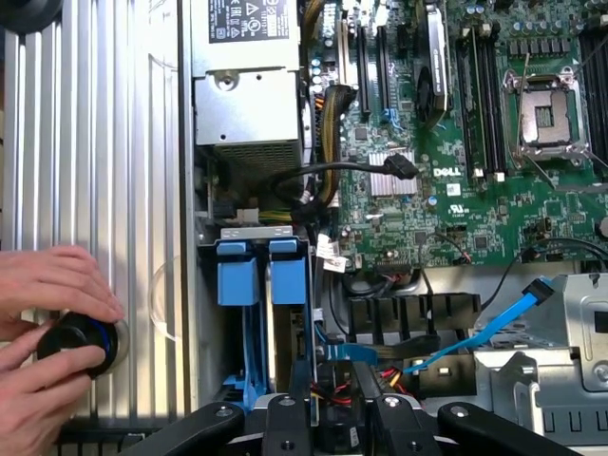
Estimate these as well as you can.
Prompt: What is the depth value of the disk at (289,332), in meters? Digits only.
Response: 0.231

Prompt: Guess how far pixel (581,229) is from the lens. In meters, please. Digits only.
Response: 0.363

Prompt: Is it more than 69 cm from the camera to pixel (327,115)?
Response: no

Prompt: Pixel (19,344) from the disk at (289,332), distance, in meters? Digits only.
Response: 0.265

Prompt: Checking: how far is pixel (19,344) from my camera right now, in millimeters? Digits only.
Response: 328

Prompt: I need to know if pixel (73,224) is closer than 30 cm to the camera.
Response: no

